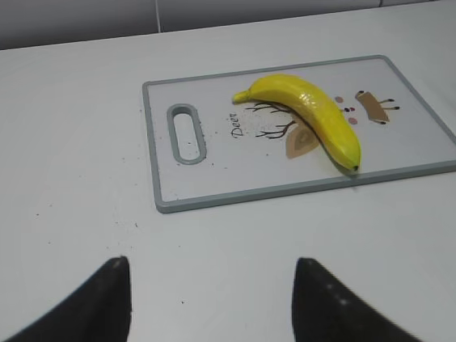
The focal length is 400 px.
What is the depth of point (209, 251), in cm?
38.6
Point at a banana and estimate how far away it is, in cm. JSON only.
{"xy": [285, 89], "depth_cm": 49.6}
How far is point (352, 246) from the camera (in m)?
0.39
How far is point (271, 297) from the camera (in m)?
0.35
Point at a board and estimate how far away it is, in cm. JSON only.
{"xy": [249, 151], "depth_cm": 46.4}
